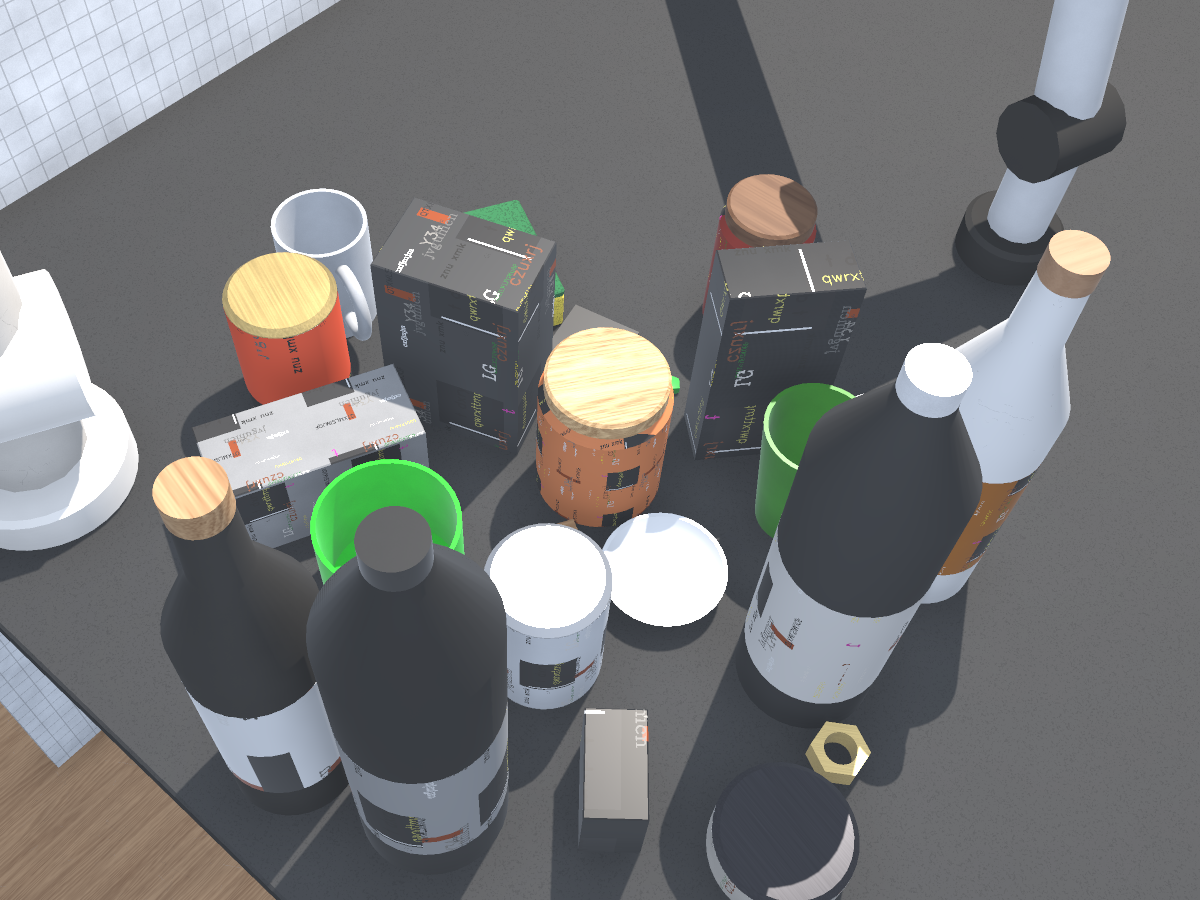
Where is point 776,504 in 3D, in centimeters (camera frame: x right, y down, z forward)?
(11.6, 3.6, 81.8)

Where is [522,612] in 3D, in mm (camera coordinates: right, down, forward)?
(-43, 90, 694)

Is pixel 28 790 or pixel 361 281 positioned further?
pixel 28 790

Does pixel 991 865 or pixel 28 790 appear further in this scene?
pixel 28 790

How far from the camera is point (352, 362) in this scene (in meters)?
0.92

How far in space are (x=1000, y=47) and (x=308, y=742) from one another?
2.997 feet

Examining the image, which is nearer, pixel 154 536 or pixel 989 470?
pixel 989 470

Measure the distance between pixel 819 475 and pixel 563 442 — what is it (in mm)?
221

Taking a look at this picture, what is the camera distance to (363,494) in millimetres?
801

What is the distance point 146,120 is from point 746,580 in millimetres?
642

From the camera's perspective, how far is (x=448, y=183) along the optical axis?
3.384ft

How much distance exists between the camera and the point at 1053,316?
627 millimetres

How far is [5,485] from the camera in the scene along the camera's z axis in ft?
2.62

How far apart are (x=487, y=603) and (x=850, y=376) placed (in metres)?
0.48

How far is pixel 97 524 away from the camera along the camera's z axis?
827mm

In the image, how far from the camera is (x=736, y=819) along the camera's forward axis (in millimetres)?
711

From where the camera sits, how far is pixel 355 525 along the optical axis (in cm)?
82.2
